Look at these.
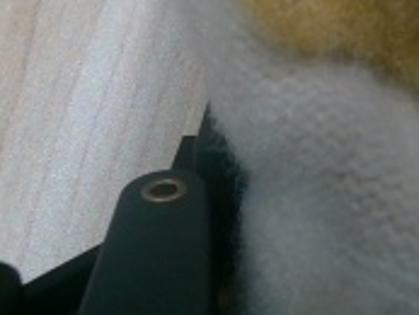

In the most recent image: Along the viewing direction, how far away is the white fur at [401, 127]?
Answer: 6.0 centimetres.
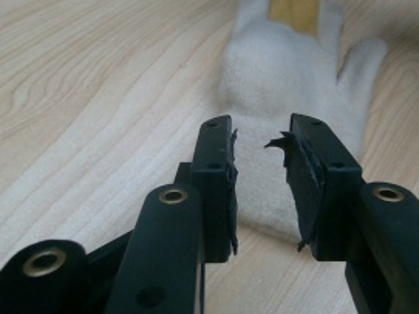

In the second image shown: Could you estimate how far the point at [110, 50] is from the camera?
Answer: 21.3 centimetres.
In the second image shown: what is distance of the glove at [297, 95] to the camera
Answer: 18.3 centimetres.
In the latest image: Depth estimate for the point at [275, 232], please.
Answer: 15.7 centimetres.
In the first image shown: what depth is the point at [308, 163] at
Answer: 6.4 centimetres.
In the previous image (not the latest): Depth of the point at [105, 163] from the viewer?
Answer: 11.6 centimetres.
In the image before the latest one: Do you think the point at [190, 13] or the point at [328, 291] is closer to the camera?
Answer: The point at [328, 291].
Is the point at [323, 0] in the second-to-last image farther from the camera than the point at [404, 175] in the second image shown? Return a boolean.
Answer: False
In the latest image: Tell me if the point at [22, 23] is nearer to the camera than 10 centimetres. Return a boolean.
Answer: False
